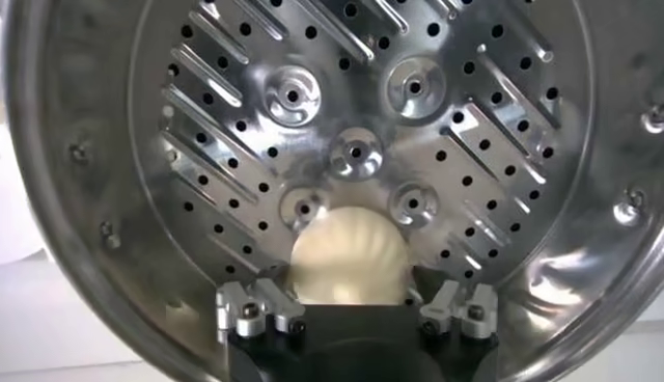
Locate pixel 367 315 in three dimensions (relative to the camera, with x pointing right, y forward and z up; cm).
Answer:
(1.5, 16.1, -5.6)

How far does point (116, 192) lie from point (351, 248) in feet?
0.482

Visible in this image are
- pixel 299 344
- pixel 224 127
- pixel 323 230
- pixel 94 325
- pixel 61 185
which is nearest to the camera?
pixel 299 344

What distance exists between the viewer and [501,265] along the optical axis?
239 mm

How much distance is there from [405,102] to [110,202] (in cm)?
18.2

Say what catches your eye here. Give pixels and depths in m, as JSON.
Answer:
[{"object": "bun", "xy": [348, 254], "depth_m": 0.230}]

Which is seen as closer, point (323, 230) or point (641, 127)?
point (641, 127)

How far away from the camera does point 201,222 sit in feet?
0.782

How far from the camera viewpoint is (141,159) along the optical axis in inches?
8.45

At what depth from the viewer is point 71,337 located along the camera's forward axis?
47.2 cm

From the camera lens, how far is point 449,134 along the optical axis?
0.697 ft

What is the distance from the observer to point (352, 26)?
19.2 centimetres

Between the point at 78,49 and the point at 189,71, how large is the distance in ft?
0.179

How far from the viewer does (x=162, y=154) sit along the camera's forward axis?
21.9cm

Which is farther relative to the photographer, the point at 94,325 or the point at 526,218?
the point at 94,325

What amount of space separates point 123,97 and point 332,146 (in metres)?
0.125

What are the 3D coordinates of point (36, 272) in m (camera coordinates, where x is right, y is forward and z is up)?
(-0.381, 0.434, -0.098)

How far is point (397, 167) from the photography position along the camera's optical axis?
0.222 m
